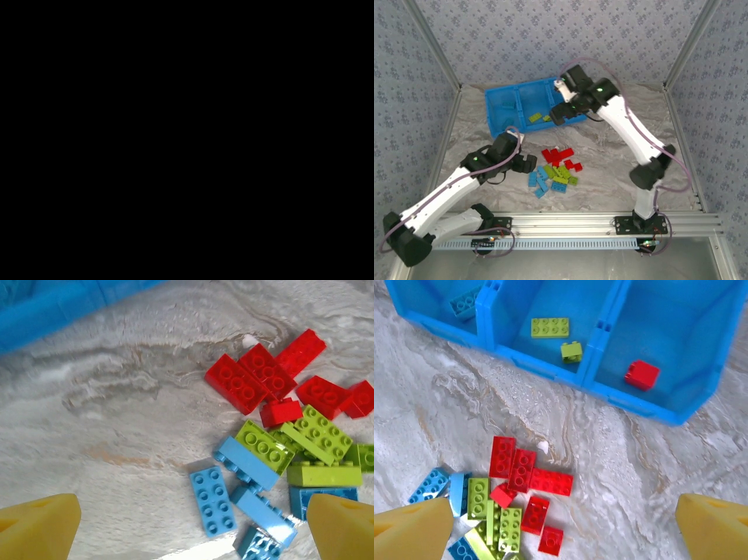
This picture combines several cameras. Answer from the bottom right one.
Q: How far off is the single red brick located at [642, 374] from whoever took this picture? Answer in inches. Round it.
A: 14 inches.
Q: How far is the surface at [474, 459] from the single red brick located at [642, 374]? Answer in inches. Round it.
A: 12 inches.
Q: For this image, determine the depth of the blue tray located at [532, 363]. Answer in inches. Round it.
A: 13 inches.
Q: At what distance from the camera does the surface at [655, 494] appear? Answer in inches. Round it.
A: 14 inches.
